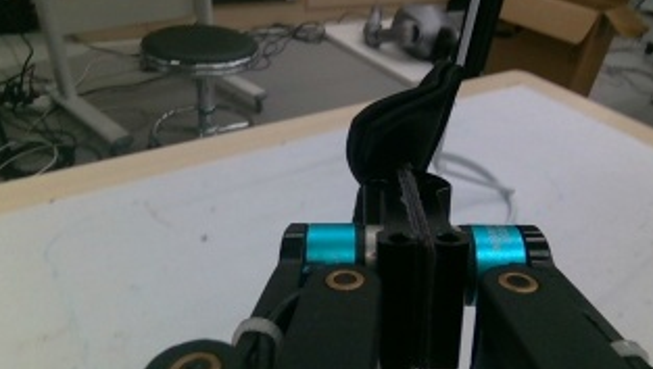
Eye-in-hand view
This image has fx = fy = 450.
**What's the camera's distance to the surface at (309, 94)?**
209.8 centimeters

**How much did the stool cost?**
The photo can't tell me that.

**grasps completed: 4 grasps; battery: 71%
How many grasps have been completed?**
4 grasps

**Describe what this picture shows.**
A black robot gripper with bright blue parts holds a dark object over a white table with a pale wooden edge, with a stool, cables and a cardboard box in the room behind.

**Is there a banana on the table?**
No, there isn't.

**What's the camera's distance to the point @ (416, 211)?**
9.6 centimeters

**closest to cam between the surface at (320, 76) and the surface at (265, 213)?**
The surface at (265, 213)

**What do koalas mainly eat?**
Koalas mainly eat eucalyptus leaves.

